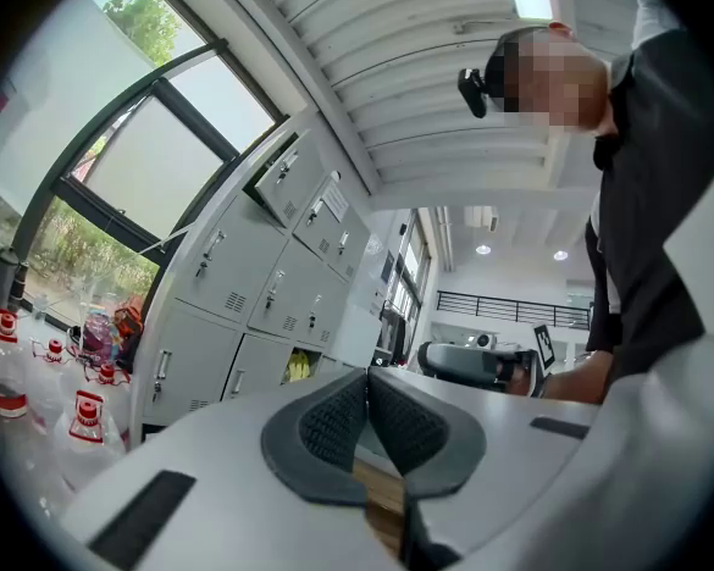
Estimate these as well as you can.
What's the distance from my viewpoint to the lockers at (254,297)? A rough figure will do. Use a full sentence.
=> The distance from the camera to the lockers at (254,297) is 73 centimetres.
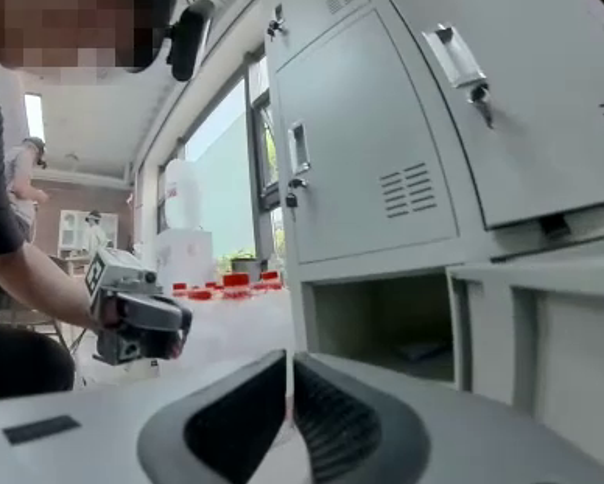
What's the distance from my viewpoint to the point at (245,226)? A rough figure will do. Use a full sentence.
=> The distance from the camera to the point at (245,226) is 195 centimetres.
